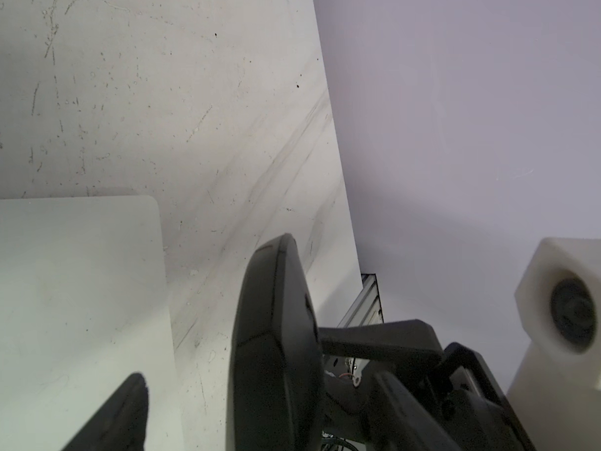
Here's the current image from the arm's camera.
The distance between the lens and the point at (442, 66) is 573mm.
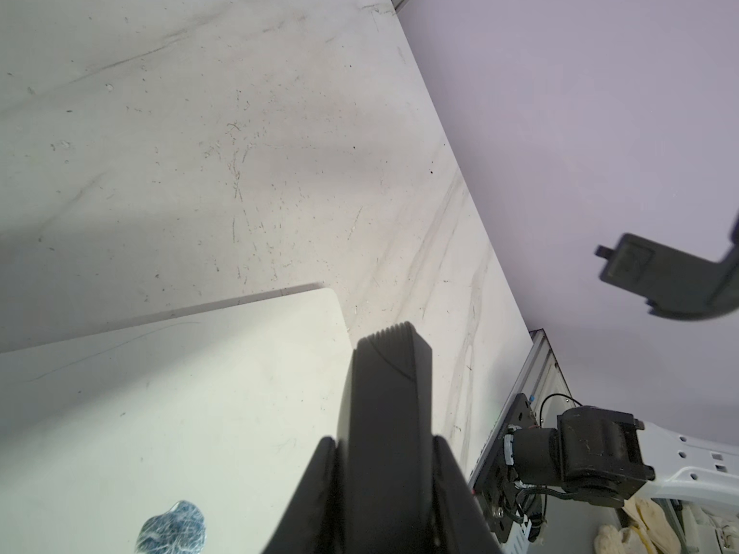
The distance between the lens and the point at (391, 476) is 70mm.
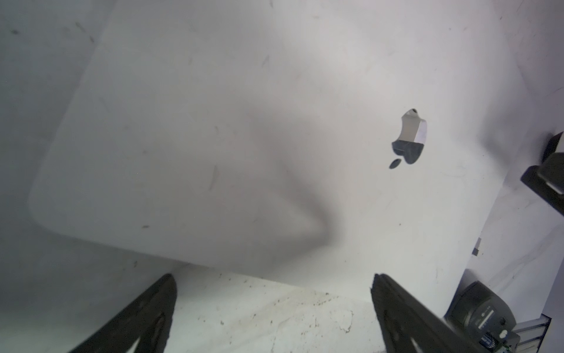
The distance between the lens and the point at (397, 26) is 103mm.
